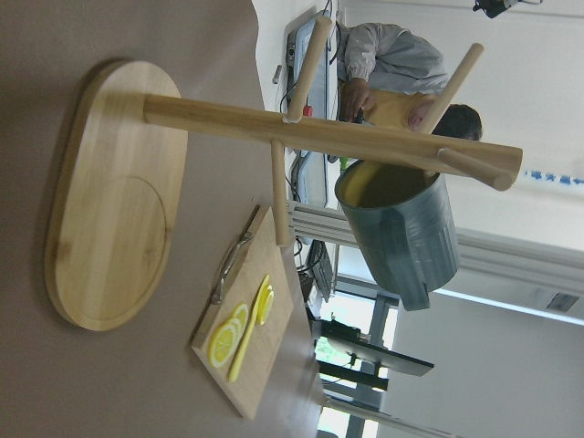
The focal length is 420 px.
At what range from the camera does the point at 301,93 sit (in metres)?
0.29

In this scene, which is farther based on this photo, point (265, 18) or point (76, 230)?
point (265, 18)

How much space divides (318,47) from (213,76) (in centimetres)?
22.6

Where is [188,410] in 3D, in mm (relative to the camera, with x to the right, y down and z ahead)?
(-135, 244, 549)

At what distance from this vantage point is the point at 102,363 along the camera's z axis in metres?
0.37

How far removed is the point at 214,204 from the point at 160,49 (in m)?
0.20

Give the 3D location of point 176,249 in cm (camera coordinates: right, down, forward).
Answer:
(-12.3, 3.0, 45.2)

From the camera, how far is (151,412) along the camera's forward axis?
1.518 feet

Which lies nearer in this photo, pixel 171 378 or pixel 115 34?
pixel 115 34

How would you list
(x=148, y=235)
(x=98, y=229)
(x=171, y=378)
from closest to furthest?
(x=98, y=229) → (x=148, y=235) → (x=171, y=378)

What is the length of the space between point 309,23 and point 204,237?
0.63 metres

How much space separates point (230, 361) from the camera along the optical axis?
0.61m

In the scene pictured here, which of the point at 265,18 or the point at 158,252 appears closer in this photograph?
the point at 158,252

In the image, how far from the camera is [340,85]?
1.66 meters

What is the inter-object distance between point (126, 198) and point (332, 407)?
1.55 m

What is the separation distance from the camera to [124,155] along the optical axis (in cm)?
33.4

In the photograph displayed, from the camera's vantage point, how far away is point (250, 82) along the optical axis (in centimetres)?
53.9

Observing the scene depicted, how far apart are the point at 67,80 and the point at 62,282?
0.14m

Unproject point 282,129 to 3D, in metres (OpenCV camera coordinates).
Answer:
(-0.007, -0.068, 0.310)

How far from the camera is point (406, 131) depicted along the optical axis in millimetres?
290

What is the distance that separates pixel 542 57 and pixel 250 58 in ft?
7.29

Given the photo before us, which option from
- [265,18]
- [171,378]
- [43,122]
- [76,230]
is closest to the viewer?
[43,122]

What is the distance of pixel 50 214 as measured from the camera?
29.0 cm
